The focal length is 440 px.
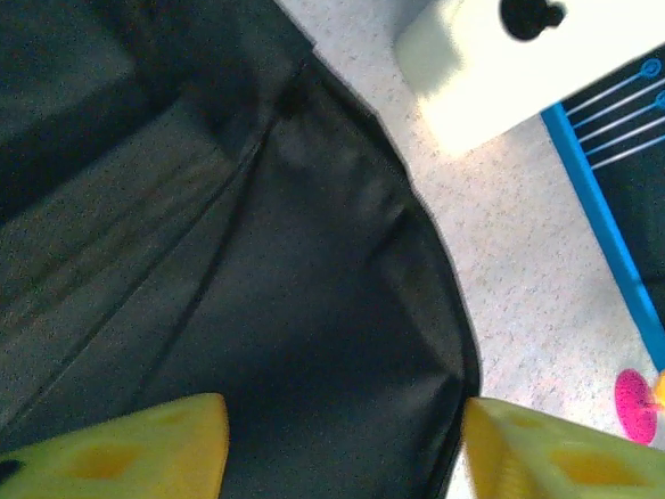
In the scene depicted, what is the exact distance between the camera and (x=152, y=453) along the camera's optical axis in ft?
0.220

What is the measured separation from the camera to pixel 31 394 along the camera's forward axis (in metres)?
0.167

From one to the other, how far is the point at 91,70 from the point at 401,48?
0.295m

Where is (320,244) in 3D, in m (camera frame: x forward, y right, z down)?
(0.234, -0.006, -0.003)

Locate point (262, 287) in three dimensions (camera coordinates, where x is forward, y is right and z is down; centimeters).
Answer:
(21.6, -3.4, 1.9)

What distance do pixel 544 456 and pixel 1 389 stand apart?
182 mm

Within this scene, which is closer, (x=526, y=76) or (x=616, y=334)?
(x=526, y=76)

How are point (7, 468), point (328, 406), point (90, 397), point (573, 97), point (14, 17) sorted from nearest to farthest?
point (7, 468)
point (14, 17)
point (90, 397)
point (328, 406)
point (573, 97)

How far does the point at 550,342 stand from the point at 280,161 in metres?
0.313

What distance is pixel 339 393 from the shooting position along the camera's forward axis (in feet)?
0.698

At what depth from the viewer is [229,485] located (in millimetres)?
181

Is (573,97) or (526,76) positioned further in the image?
(573,97)

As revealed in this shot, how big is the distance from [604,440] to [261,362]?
157 mm

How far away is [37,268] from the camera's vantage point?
15.3 cm

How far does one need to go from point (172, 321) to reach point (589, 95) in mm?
546

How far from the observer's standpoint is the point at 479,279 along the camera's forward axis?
0.374m

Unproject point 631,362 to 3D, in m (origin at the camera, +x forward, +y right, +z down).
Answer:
(0.463, 0.320, 0.121)

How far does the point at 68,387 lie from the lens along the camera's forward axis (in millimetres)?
173

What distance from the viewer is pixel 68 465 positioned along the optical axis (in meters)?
0.067

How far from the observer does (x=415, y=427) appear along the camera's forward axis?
216mm

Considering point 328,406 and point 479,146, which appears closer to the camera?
point 328,406

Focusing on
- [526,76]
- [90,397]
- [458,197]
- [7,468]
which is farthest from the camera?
[458,197]

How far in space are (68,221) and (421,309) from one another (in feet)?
0.547
